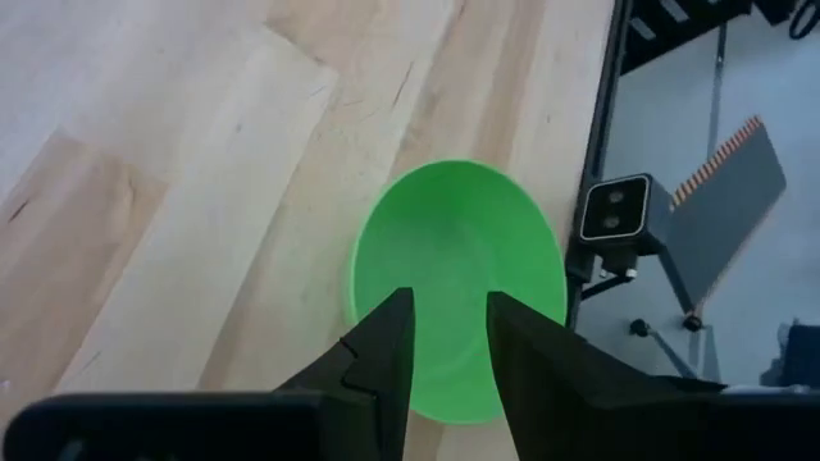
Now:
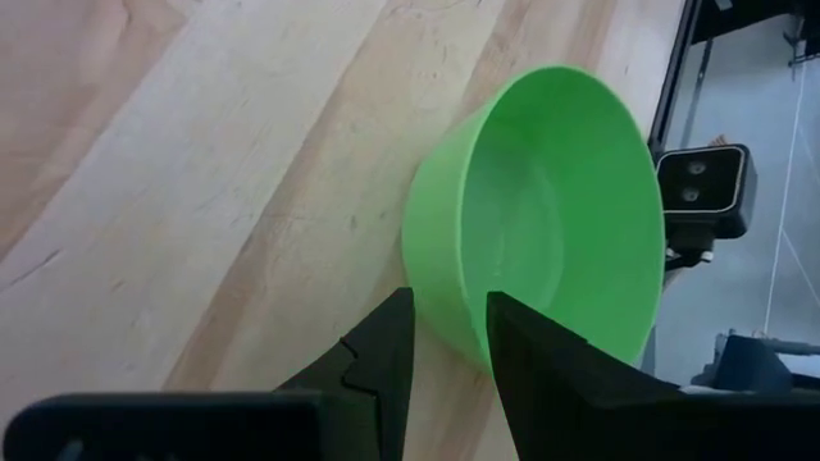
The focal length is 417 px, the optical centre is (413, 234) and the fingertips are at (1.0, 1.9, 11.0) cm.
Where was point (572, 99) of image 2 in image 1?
[460, 177]
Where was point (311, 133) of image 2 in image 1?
[265, 237]
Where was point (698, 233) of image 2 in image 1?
[623, 254]
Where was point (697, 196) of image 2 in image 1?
[617, 222]
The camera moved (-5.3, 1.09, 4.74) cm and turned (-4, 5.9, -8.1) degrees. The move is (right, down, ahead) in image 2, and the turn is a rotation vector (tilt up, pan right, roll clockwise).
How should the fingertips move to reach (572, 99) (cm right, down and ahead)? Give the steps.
Match in image 1: (460, 177)
Lens distortion: small
With the camera's turn undone = (460, 177) rotated by (4, -5.9, 8.1) degrees = (427, 152)
Parallax in x = 427 − 572 = -145 px
Pixels from centre = 427 − 413 = 14 px
Depth = (focal length × move right − pixels from centre × move ahead) ÷ parallax = (417 × (-5.3) − 14 × 4.74) ÷ (-145) = (-2210.1 − 66.36) ÷ (-145) = -2276.46 ÷ (-145) = 15.7 cm
Right of the camera = (x − centre x) × depth ÷ focal length = (572 − 413) × 15.7 ÷ 417 = 6.0 cm
Down from the camera = (y − centre y) × depth ÷ focal length = (99 − 234) × 15.7 ÷ 417 = -5.1 cm
Offset = (right, down, depth) − fingertips = (6.0, -5.1, 15.7) − (1.0, 1.9, 11.0) = (5.0, -7.0, 4.7) cm
Would the fingertips close on that exact spot? no
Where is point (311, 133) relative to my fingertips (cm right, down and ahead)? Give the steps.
Match in image 1: (265, 237)
Lens distortion: small
With the camera's turn undone = (265, 237) rotated by (4, -5.9, 8.1) degrees = (217, 182)
Parallax in x = 217 − 311 = -94 px
Pixels from centre = 217 − 413 = -196 px
Depth = (focal length × move right − pixels from centre × move ahead) ÷ parallax = (417 × (-5.3) − (-196) × 4.74) ÷ (-94) = (-2210.1 − (-929.04)) ÷ (-94) = -1281.06 ÷ (-94) = 13.6 cm
Right of the camera = (x − centre x) × depth ÷ focal length = (311 − 413) × 13.6 ÷ 417 = -3.3 cm
Down from the camera = (y − centre y) × depth ÷ focal length = (133 − 234) × 13.6 ÷ 417 = -3.3 cm
Offset = (right, down, depth) − fingertips = (-3.3, -3.3, 13.6) − (1.0, 1.9, 11.0) = (-4.3, -5.2, 2.6) cm
Would the fingertips close on that exact spot? no
